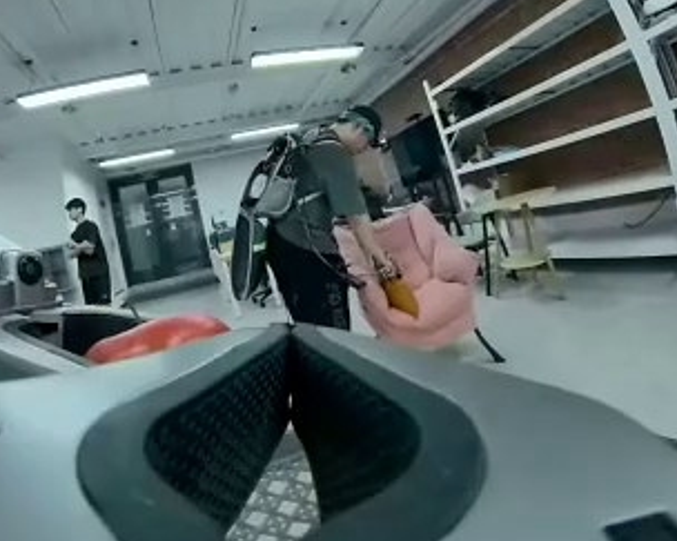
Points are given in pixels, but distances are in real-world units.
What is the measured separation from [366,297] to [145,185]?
4642mm

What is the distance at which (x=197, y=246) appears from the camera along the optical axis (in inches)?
202.57

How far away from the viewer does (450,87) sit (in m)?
3.033

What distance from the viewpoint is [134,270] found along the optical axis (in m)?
4.860

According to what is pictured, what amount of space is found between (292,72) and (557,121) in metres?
3.217

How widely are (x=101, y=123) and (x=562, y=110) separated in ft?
18.273

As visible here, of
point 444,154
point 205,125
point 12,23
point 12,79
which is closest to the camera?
point 12,23

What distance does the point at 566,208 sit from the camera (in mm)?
2980

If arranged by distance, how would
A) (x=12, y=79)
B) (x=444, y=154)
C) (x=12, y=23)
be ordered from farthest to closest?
(x=444, y=154) → (x=12, y=79) → (x=12, y=23)

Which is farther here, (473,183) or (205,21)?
(473,183)

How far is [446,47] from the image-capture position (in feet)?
11.241

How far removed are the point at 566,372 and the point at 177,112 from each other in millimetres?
5075

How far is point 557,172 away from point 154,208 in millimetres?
5431

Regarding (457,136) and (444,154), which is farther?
(444,154)

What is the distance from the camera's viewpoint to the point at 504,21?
2640 millimetres

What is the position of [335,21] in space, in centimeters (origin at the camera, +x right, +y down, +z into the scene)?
(3.5, -262.2, 292.8)

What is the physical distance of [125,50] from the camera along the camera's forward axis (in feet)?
7.520

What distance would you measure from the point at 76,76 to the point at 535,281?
475.2cm

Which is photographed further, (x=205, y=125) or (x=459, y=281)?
(x=205, y=125)

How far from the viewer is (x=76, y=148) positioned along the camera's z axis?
13.426ft

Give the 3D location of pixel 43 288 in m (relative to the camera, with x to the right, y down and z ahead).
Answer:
(-0.178, 0.024, 0.167)

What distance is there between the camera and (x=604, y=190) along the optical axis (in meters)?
2.127

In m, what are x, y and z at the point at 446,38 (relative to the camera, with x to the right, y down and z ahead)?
(1.394, -2.638, 3.308)
